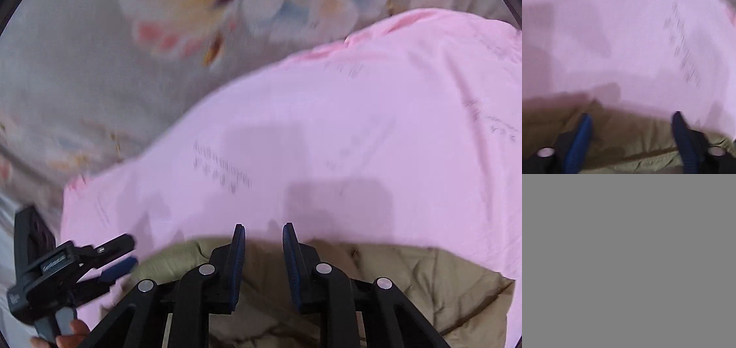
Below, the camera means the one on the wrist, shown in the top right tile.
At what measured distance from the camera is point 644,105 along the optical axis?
0.192 meters

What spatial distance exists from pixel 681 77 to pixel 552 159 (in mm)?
182

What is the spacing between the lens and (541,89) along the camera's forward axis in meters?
0.144

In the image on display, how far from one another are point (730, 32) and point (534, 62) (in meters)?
0.324

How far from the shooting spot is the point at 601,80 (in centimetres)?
17.1

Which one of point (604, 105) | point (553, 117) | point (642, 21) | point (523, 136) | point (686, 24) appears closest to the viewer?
point (523, 136)

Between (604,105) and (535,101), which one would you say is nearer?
(535,101)

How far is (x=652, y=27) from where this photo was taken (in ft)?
0.660

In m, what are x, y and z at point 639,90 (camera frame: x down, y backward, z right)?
(0.003, -0.190, 0.011)

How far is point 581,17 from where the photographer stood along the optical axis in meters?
0.165

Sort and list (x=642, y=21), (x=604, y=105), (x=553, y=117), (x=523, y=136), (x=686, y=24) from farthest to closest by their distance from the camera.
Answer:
(x=686, y=24)
(x=642, y=21)
(x=604, y=105)
(x=553, y=117)
(x=523, y=136)

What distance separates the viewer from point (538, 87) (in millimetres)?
142

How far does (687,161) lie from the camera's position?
0.275 feet

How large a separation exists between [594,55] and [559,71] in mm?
36

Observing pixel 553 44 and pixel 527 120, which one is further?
pixel 553 44

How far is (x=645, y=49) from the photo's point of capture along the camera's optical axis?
196 mm

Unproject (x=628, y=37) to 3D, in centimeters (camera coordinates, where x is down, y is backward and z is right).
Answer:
(-5.1, -18.7, -0.1)

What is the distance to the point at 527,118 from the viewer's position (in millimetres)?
130

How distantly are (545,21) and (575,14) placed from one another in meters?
0.029

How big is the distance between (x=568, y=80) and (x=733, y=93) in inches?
10.51

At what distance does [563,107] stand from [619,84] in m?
0.058

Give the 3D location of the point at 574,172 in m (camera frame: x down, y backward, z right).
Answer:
(0.041, -0.080, -0.026)

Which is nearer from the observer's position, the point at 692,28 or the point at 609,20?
the point at 609,20
